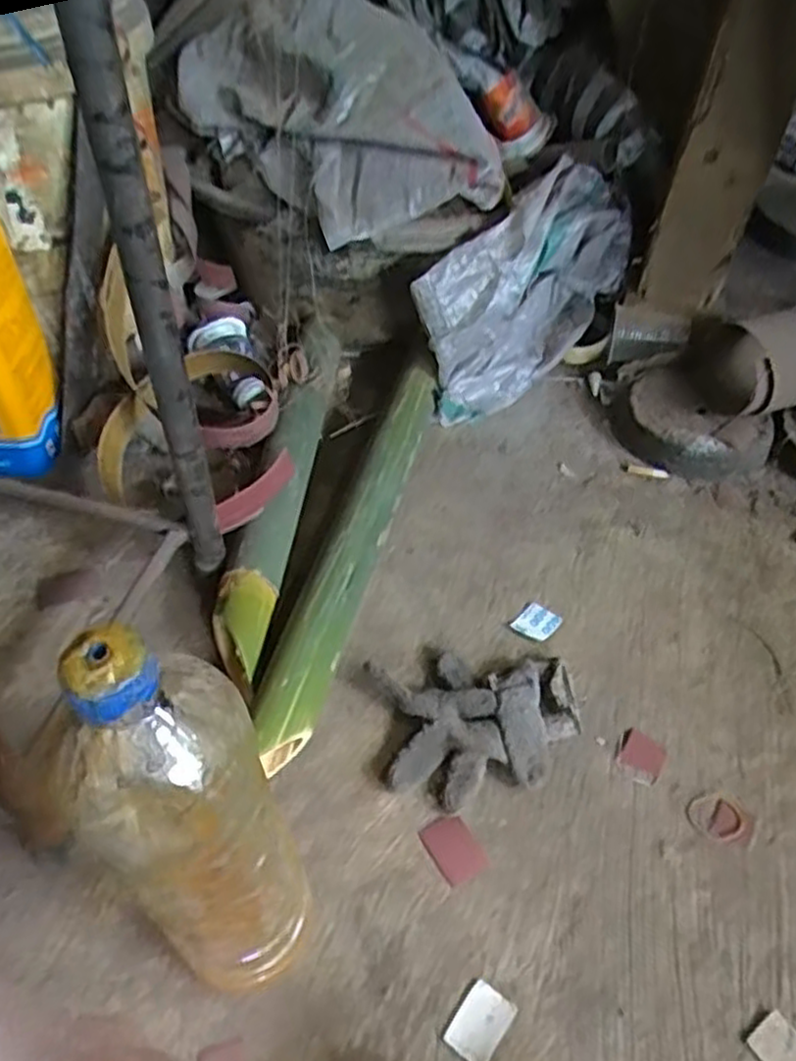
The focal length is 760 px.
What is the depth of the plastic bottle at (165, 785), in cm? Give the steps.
Edge pixels: (107, 622), (235, 992)
Real size ≈ 18.4 cm
Size in the image = √((235 - 107)² + (992 - 622)²) = 392 px
Depth = focal length · real size / size in the image = 760 · 18.4 / 392 = 35.7 cm
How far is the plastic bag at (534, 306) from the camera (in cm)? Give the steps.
Edge pixels: (437, 367), (626, 207)
Real size ≈ 27.2 cm
Size in the image = √((626 - 437)² + (367 - 207)²) = 248 px
Depth = focal length · real size / size in the image = 760 · 27.2 / 248 = 83.4 cm
